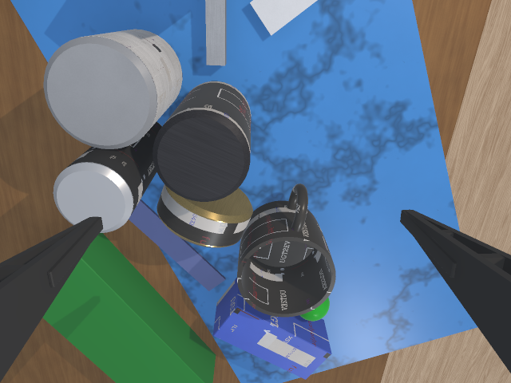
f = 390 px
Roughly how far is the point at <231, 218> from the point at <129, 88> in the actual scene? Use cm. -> 13 cm.
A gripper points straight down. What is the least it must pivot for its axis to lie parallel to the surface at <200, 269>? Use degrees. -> 90°.
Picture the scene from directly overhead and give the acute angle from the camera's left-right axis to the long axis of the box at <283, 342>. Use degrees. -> 33°.
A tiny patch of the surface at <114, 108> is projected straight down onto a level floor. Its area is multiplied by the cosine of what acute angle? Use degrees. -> 0°.
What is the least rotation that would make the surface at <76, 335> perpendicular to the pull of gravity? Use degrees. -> 0°.
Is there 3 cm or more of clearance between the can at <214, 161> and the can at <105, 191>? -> No.
